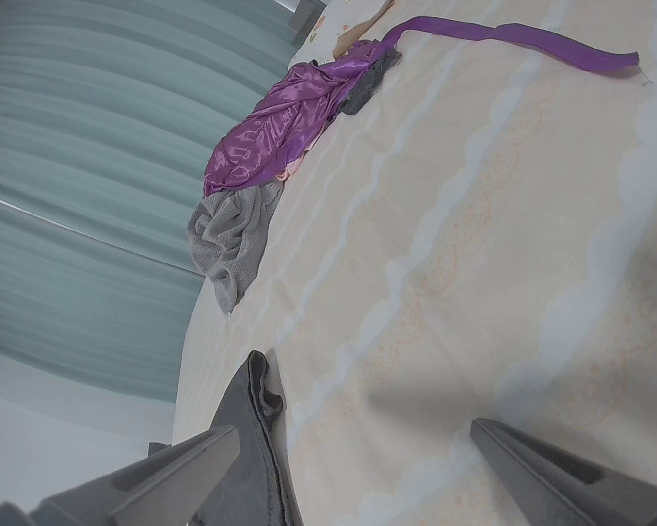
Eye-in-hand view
Range to the spot at x=327, y=171, in inches? Just the number.
10.8

checking depth order, the spot at x=354, y=230 or the spot at x=161, y=396 nearer the camera?
spot at x=354, y=230

Estimate the camera's range to the spot at x=311, y=249. Report lengths in inches. Just the number.
9.0

Quick one: depth of the spot at x=560, y=379, in inches? Just the number.
2.0

how far the spot at x=152, y=192 from the spot at x=327, y=171
Report lengths in inches. Just the number.
60.5

Distance, the spot at x=188, y=329 to the spot at x=354, y=230, in inches? Just the number.
58.8

